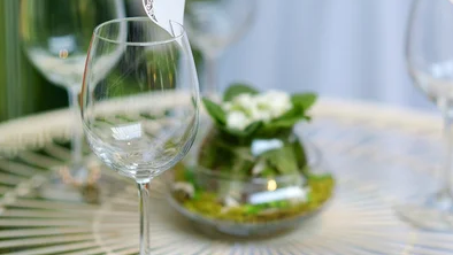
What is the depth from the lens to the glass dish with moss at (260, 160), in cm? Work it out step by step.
Opposite edges: (166, 183), (335, 183)
True size across the line of sight: about 18.3 cm
Size in pixels = 335 - 166 = 169 px
Focal length: about 830 px
Depth = focal length * true size / size in pixels = 830 * 18.3 / 169 = 89.9 cm
